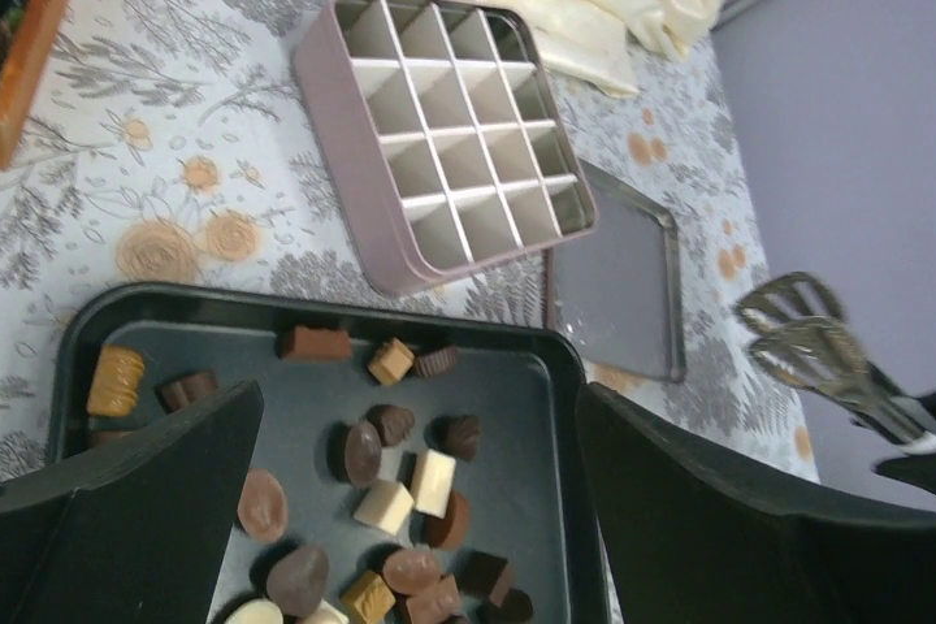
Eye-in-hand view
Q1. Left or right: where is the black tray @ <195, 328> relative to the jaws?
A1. To bring the tool in line with the black tray @ <195, 328>, nudge it left.

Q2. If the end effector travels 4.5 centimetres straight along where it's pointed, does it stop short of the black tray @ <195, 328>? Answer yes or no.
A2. Yes

